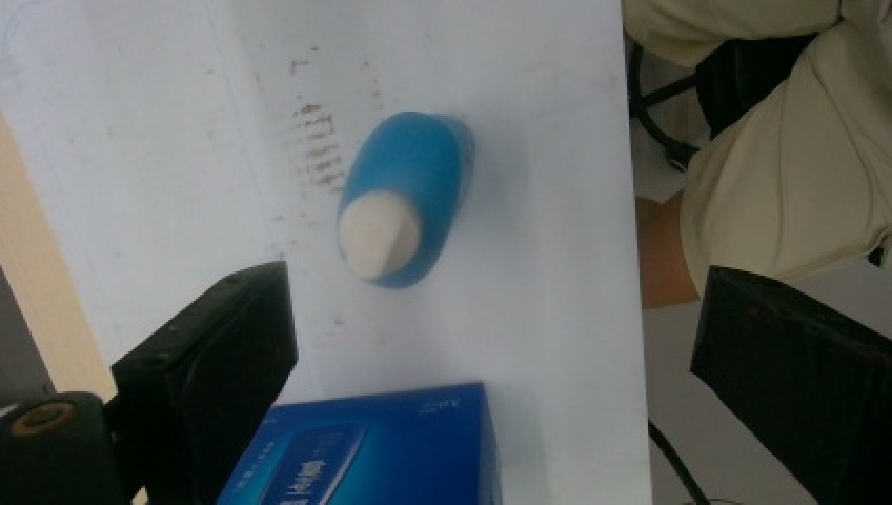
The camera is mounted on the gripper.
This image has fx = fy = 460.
How wide is the bottle at (404, 211), for grasping purposes?
Answer: 2.0 in
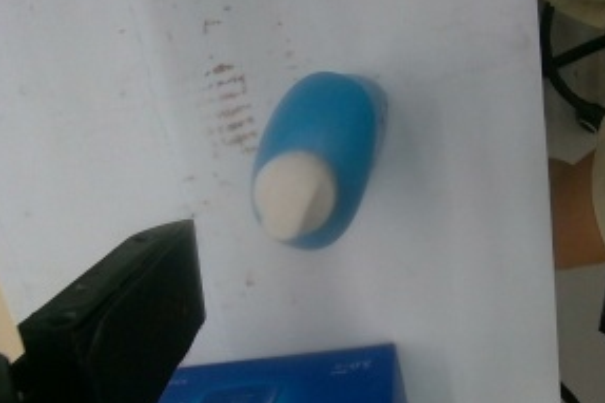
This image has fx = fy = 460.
How wide is the cap at (294, 197), for grasping purposes?
Answer: 1.3 in
